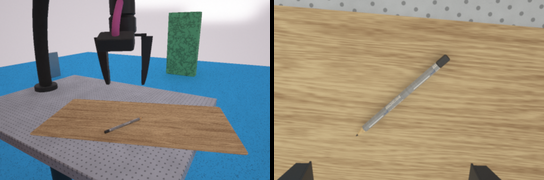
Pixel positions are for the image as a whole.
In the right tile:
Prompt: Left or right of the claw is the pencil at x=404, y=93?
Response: Confirmed: right.

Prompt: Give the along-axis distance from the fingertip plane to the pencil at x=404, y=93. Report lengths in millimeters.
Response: Roughly 110 mm ahead of the tips.

